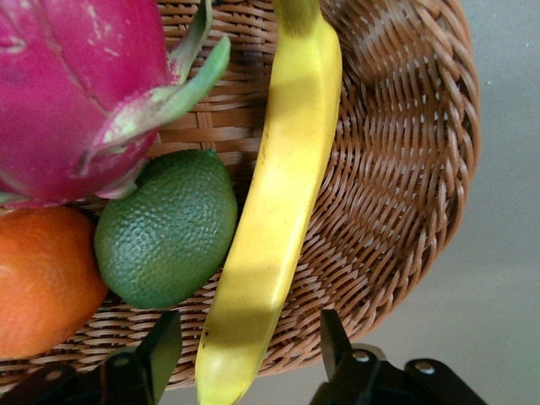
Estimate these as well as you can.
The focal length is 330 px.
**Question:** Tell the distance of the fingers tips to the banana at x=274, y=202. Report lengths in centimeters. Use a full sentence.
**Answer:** The distance from the fingertips to the banana at x=274, y=202 is 6.2 cm.

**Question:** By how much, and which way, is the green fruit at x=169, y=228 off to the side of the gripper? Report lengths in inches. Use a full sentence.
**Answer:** The left/right displacement of the green fruit at x=169, y=228 relative to the tool tip is 1.4 in left.

